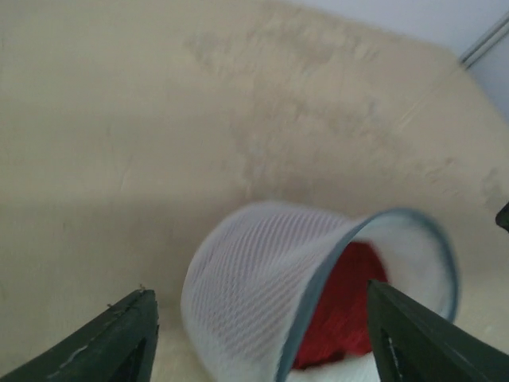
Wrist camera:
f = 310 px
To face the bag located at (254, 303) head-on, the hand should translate 0.002 m to the left and 0.046 m down.
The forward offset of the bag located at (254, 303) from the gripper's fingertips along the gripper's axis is 0.045 m.
